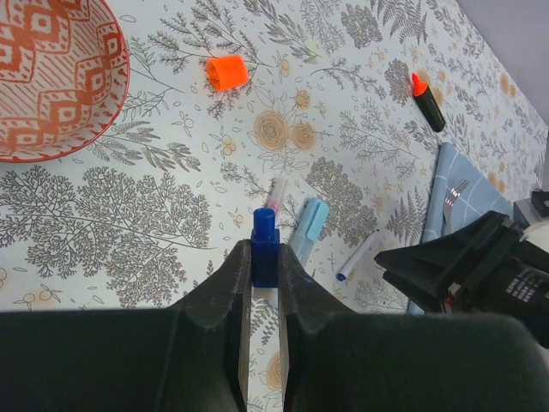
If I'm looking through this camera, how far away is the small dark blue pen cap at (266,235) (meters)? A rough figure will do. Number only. 0.14
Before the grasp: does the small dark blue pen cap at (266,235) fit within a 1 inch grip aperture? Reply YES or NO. YES
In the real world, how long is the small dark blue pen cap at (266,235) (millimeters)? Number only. 33
